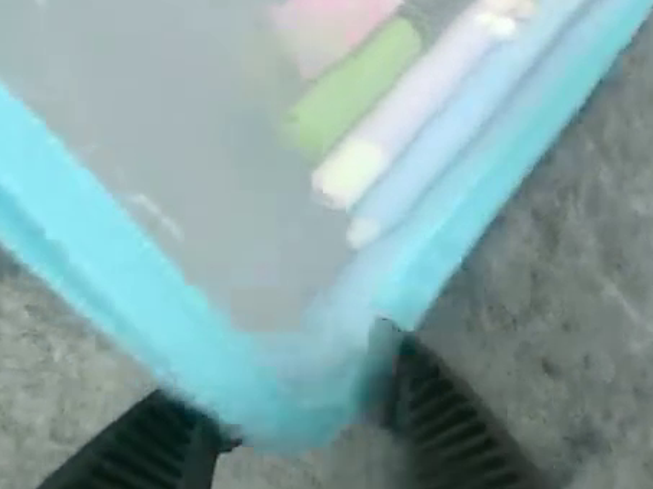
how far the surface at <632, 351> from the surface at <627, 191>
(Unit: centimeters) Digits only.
4.8
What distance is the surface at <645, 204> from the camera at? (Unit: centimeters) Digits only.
20.1
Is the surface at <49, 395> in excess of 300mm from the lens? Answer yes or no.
No
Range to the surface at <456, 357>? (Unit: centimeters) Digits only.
18.7
